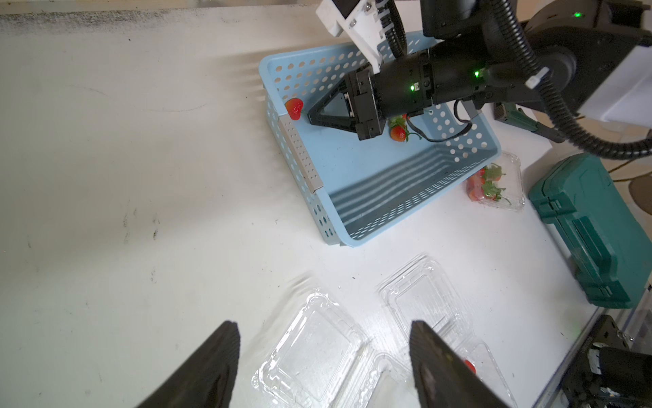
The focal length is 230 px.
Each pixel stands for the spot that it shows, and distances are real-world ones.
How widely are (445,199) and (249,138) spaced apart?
320 millimetres

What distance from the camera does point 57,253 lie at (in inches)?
8.38

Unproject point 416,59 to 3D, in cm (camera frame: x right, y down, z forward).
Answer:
(9.6, -14.2, 24.1)

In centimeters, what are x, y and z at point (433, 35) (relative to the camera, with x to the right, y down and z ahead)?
(10.6, -15.2, 22.2)

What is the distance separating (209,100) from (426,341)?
334 millimetres

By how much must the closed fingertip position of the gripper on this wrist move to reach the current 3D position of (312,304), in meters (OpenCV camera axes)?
(-0.016, 0.063, 0.177)

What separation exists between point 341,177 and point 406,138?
0.137 m

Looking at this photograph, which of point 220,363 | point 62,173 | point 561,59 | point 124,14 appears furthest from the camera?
point 124,14

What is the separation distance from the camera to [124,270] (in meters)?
0.225

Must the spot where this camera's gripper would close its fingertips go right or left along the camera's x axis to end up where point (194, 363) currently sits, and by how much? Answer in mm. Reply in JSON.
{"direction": "left", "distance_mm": 41}

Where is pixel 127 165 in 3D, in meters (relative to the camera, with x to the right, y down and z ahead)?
(-0.217, -0.039, 0.249)

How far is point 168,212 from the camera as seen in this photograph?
9.84 inches

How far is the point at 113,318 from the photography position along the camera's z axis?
214mm

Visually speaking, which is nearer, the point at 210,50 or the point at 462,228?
the point at 210,50

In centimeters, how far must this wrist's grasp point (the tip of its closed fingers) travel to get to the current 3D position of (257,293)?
18.5

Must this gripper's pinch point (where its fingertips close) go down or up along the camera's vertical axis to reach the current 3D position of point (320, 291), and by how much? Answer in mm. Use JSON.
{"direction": "down", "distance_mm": 51}

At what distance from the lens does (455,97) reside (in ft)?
0.808

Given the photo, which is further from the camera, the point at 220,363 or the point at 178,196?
the point at 178,196

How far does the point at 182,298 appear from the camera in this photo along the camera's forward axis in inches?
9.23

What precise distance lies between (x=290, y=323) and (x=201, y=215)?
15.3 centimetres

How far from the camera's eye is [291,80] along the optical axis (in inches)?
11.32

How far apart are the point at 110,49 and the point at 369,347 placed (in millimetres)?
465

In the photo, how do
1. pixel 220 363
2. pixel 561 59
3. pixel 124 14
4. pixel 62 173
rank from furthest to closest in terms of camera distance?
pixel 124 14
pixel 62 173
pixel 561 59
pixel 220 363

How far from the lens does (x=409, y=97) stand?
0.833 ft

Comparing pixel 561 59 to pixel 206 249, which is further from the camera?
pixel 206 249

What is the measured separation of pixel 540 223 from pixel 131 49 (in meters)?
0.715

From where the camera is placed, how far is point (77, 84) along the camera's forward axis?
254mm
